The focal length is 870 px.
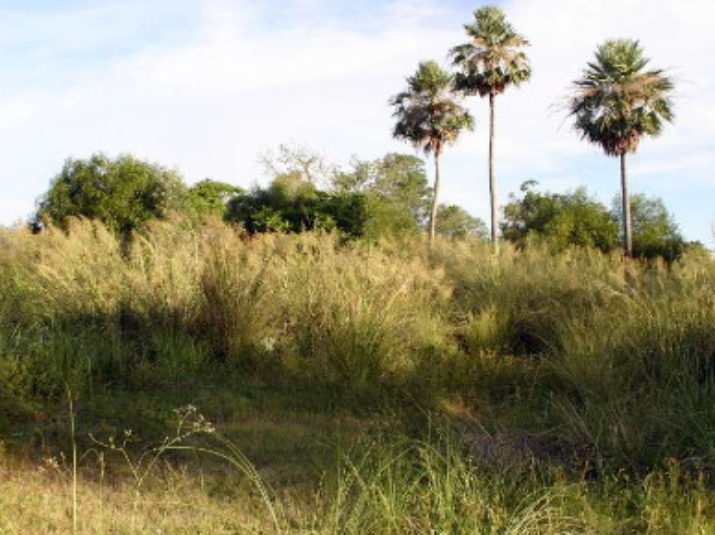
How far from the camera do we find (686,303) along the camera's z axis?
837cm

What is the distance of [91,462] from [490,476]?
310 centimetres

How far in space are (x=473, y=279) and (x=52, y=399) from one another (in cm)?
747

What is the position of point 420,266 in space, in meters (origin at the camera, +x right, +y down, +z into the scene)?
(0.97, -0.01, 13.49)

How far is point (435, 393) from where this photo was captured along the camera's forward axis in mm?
8410

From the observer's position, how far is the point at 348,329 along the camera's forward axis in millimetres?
9627

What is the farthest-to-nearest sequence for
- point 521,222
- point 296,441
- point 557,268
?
1. point 521,222
2. point 557,268
3. point 296,441

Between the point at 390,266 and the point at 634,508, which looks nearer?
the point at 634,508

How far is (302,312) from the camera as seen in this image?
1073 centimetres

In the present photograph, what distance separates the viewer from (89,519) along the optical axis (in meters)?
5.06

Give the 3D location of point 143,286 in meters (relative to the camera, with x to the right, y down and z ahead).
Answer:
(-2.68, 0.24, 10.84)

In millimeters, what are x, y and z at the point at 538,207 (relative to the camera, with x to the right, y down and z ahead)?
(8421, -2781, 40664)

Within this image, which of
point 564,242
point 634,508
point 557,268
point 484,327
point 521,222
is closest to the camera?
point 634,508

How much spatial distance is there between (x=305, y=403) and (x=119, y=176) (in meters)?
13.7

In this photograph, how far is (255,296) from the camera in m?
10.6

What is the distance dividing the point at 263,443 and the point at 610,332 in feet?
11.7

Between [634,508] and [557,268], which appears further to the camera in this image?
[557,268]

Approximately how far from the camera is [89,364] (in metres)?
8.58

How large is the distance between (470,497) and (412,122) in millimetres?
36445

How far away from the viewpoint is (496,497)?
4.84 metres

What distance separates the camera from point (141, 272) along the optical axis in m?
11.4

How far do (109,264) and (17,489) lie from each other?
669cm

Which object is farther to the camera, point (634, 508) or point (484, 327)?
point (484, 327)
